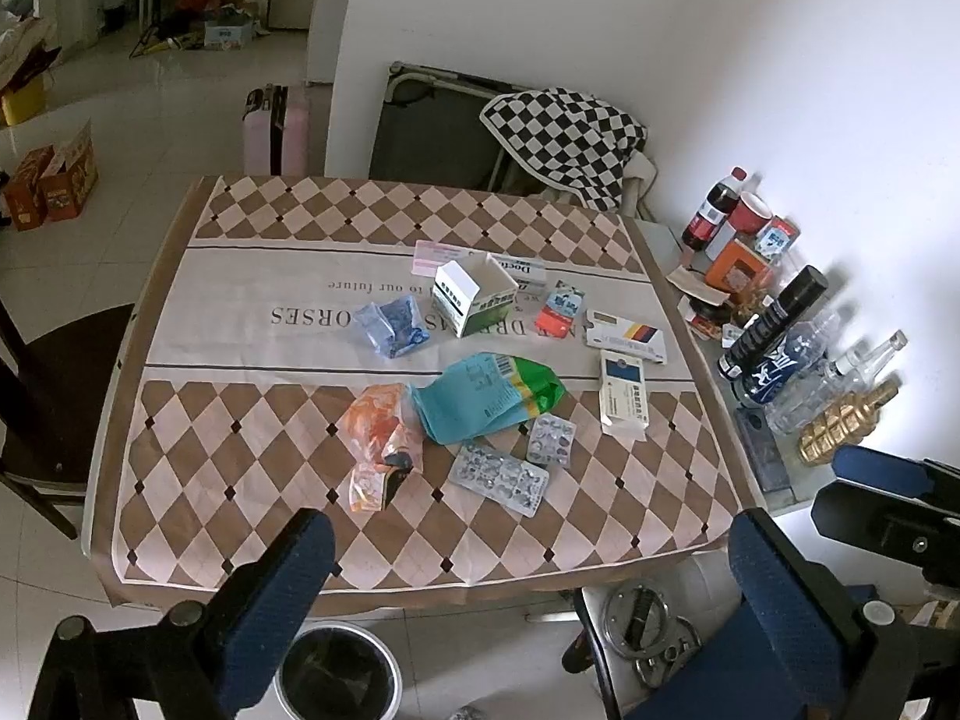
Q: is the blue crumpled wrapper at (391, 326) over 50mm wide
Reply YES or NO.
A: YES
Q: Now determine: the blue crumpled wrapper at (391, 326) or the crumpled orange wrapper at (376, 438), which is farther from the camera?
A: the blue crumpled wrapper
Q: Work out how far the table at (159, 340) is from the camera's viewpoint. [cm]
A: around 49.1cm
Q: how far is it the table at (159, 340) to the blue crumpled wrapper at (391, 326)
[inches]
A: around 12.9in
